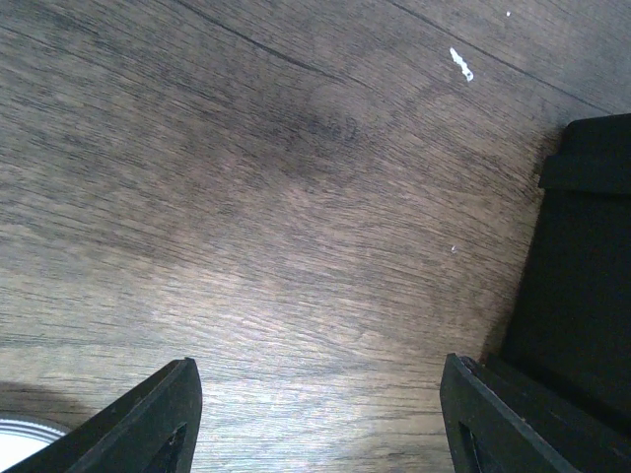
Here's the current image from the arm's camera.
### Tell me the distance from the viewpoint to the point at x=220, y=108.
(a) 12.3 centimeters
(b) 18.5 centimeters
a

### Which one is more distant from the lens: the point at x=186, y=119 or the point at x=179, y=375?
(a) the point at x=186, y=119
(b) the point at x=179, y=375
a

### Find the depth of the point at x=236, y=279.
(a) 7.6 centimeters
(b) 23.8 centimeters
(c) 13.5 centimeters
c

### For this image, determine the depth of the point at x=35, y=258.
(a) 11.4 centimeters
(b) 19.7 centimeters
a

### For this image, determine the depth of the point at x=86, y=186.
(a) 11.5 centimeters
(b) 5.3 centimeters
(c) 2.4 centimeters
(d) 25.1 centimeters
a

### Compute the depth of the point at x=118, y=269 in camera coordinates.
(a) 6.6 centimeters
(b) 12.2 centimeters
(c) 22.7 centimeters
b

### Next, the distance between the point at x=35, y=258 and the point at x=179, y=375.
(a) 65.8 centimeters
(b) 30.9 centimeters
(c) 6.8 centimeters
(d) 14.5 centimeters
c

